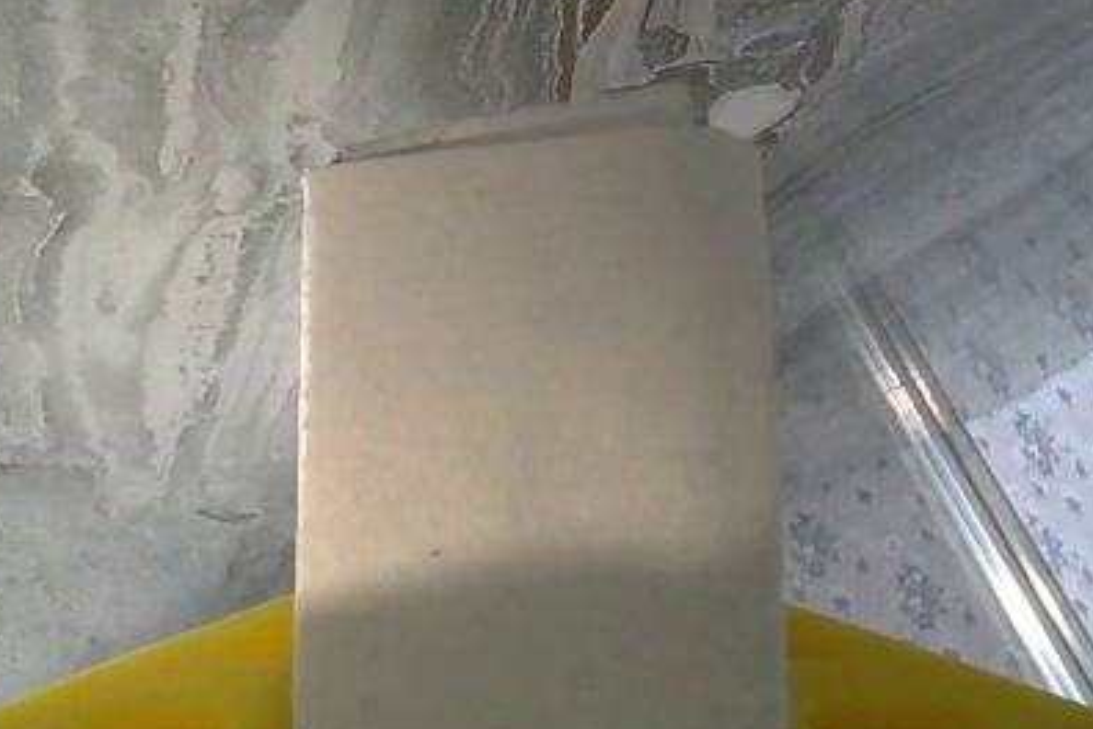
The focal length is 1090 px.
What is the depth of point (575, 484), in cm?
6.3
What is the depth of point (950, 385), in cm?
55.5
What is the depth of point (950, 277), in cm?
32.5
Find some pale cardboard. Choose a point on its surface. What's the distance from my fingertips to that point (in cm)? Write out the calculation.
Where the fingertips would meet: at (517, 644), depth ≈ 9.3 cm
Pale cardboard: at (539, 650), depth ≈ 6.2 cm
Forward = object depth − fingertip depth = 6.2 − 9.3 = -3.1 cm
Right of the fingertips ≈ 0.1 cm
Down from the fingertips ≈ -1.1 cm
Distance = √(forward² + right² + down²) = √((-3.1)² + 0.1² + (-1.1)²) = 3.3 cm
